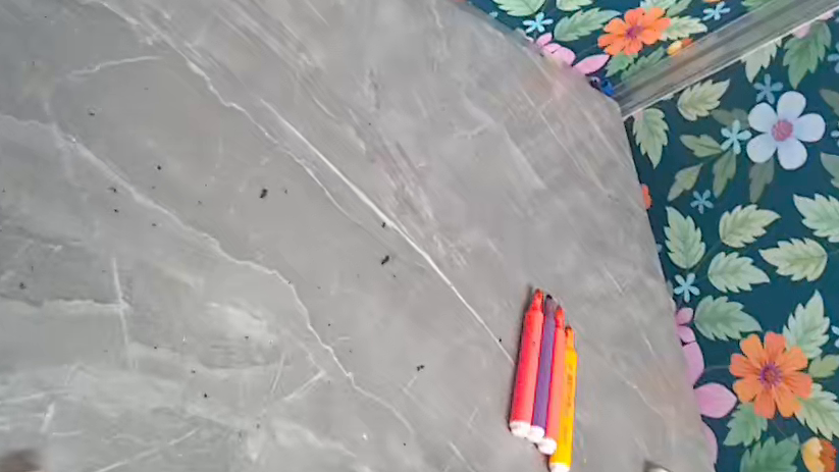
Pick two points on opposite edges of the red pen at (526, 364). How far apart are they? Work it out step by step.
Physical size: about 11.5 cm
Edge pixels: (519, 435), (535, 291)
Size in the image = sqrt((535 - 519)^2 + (435 - 291)^2) = 145 px
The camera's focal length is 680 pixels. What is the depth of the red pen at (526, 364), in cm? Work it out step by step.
Depth = focal length * physical size / size in the image = 680 * 11.5 / 145 = 53.9 cm
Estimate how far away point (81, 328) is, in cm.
30.5
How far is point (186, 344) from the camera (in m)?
0.339
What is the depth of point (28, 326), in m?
0.290
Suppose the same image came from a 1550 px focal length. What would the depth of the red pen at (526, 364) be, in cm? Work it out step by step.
Depth = focal length * physical size / size in the image = 1550 * 11.5 / 145 = 122.9 cm
